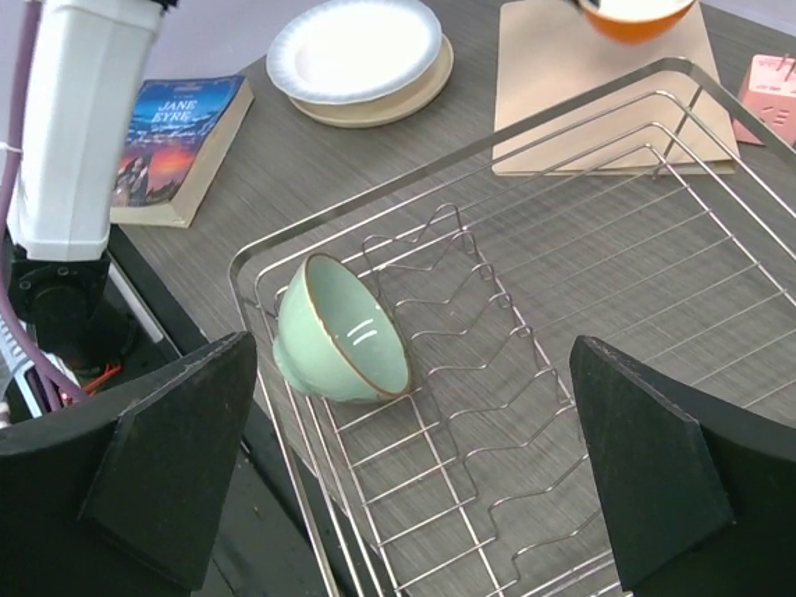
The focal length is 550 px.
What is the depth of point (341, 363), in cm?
33.8
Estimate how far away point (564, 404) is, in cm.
42.6
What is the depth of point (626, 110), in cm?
57.6
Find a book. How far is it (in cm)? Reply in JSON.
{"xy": [185, 124], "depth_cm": 62.3}
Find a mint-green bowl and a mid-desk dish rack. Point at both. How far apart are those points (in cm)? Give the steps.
Mint-green bowl: pixel (340, 351), depth ~ 33.5 cm
Mid-desk dish rack: pixel (461, 483), depth ~ 40.4 cm
Gap across the image ~ 13.3 cm
Depth gap = 40.4 - 33.5 = 6.9 cm
Distance = sqrt(gap across the image**2 + depth gap**2) = sqrt(13.3**2 + 6.9**2) = 15.0 cm
